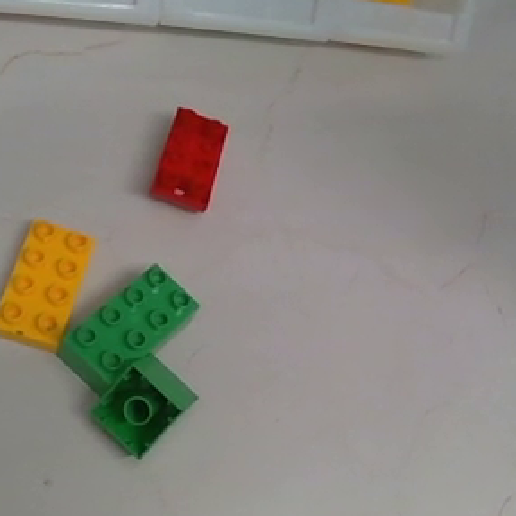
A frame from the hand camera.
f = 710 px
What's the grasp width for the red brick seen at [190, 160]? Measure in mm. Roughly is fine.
31 millimetres

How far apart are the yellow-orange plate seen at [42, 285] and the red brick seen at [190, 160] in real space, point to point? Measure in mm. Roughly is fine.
112 millimetres

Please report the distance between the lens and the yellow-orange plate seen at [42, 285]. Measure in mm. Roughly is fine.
332 millimetres

